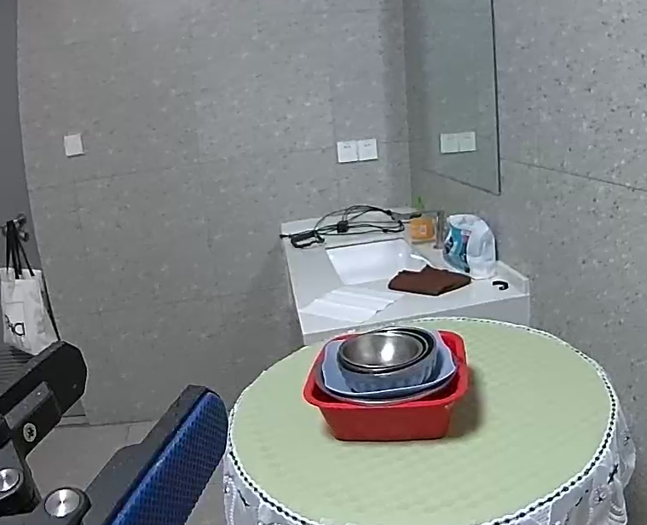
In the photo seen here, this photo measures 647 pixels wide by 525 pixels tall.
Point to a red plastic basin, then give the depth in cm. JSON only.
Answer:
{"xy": [397, 415], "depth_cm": 66.5}

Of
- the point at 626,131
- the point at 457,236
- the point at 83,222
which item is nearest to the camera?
the point at 626,131

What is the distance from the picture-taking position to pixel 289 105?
2191mm

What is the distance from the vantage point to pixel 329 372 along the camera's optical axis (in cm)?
72.9

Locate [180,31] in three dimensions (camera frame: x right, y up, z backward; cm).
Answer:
(-66.0, 96.4, -205.4)

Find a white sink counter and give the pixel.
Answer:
(449, 308)

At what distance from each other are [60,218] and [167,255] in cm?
54.9

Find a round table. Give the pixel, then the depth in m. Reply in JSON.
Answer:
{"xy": [427, 462], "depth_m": 0.630}

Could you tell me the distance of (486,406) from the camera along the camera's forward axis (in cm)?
72.2

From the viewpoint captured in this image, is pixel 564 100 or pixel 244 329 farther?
pixel 244 329

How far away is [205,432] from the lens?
0.392 ft

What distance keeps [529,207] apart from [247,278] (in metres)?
1.43

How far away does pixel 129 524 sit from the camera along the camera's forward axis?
0.278ft

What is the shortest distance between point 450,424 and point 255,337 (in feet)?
5.95

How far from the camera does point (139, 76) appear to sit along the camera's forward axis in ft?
6.83

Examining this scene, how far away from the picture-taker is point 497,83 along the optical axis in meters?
1.32

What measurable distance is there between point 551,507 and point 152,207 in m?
2.07

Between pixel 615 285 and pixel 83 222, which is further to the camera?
pixel 83 222

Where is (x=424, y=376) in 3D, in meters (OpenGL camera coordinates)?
(0.133, -0.154, -0.688)

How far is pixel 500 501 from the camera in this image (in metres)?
0.54
